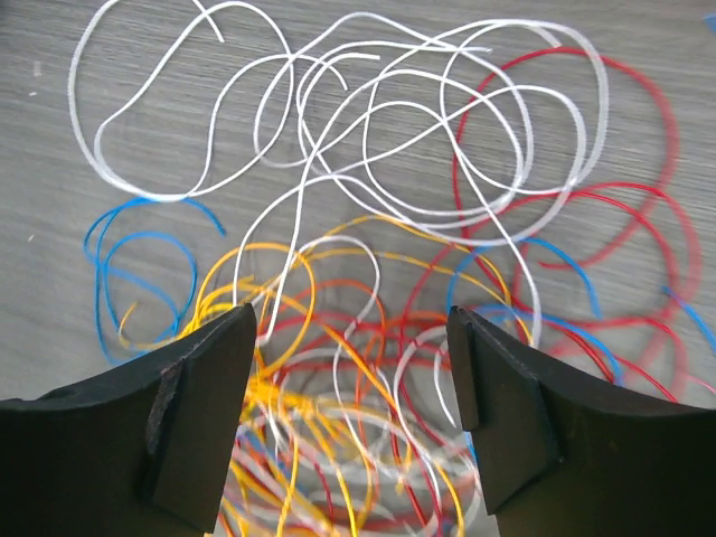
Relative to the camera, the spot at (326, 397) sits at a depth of 26.0 cm.
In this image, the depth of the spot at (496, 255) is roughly 23.7 cm.
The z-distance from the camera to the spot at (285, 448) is 26.4 cm.
